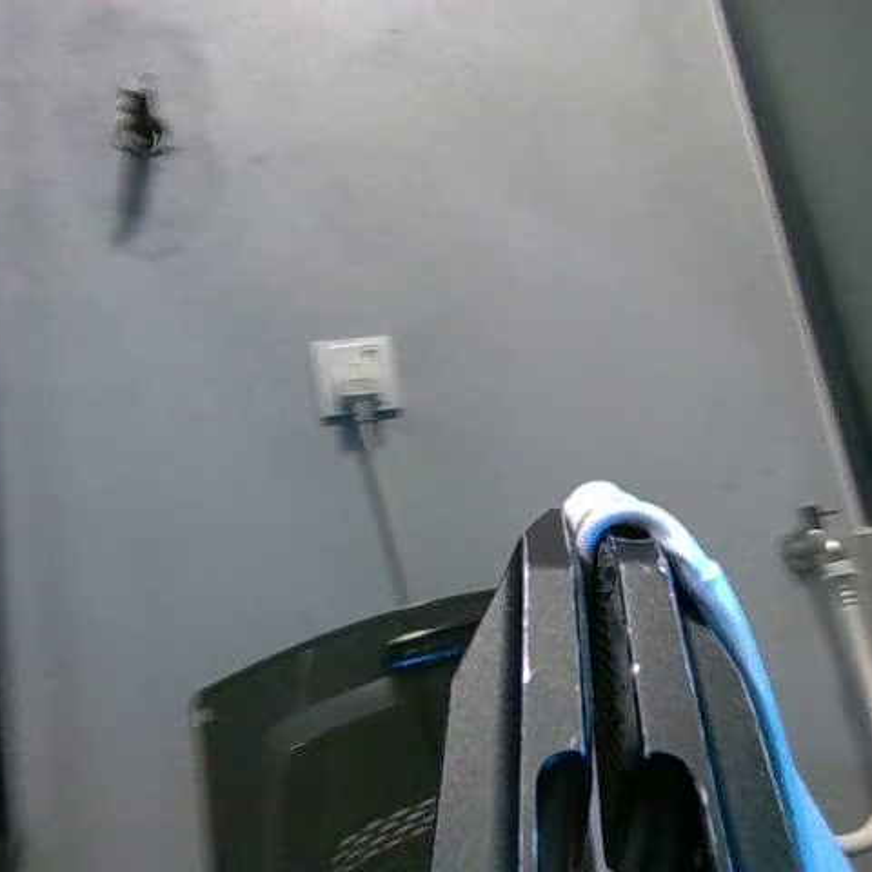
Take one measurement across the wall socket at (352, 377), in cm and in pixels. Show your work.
Physical size: about 8.7 cm
Edges: (315, 382), (396, 372)
Size in pixels = sqrt((396 - 315)^2 + (382 - 372)^2) = 82 px
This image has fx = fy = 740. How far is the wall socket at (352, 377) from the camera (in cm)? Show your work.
Depth = focal length * physical size / size in pixels = 740 * 8.7 / 82 = 78.5 cm
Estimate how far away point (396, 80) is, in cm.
90.4
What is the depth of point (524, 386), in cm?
85.6
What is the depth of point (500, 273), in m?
0.881
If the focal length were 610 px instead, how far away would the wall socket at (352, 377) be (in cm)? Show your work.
Depth = focal length * physical size / size in pixels = 610 * 8.7 / 82 = 64.7 cm
